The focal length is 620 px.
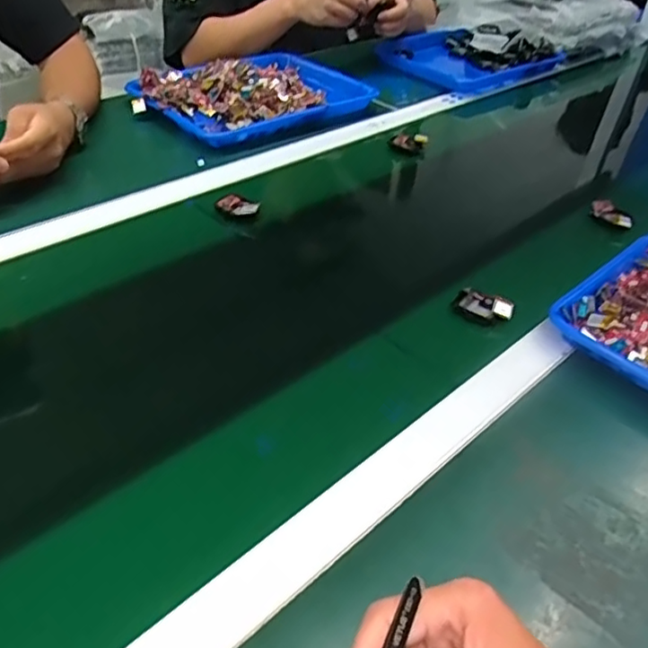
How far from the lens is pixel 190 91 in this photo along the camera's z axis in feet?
3.02

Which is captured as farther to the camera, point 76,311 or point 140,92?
point 76,311

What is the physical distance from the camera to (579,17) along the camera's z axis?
1.23 meters

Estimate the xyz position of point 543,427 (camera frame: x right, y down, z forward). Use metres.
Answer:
(0.175, 0.083, 0.497)

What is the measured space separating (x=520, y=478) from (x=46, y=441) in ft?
3.19

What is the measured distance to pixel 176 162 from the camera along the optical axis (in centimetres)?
81.2

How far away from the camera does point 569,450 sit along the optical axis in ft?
1.58

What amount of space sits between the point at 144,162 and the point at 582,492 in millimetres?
658

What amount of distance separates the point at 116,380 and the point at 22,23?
63.1 centimetres

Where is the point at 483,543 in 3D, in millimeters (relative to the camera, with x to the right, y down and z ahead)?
(107, 147, 417)

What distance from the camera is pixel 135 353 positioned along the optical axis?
1.21 meters

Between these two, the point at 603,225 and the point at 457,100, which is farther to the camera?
the point at 457,100

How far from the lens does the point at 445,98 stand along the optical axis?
1048mm

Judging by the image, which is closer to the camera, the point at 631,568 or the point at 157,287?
the point at 631,568

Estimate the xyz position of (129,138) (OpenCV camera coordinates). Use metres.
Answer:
(-0.269, -0.257, 0.862)

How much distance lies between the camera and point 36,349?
3.702 ft

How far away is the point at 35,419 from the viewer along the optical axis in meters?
1.14

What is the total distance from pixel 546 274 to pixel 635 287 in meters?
0.28

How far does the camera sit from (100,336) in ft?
3.85

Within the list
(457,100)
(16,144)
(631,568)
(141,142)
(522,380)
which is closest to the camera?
(631,568)

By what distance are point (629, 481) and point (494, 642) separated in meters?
0.24

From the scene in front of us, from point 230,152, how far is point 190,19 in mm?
440

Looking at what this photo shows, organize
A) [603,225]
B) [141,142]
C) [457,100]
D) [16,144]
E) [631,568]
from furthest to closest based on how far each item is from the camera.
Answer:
1. [457,100]
2. [141,142]
3. [603,225]
4. [16,144]
5. [631,568]
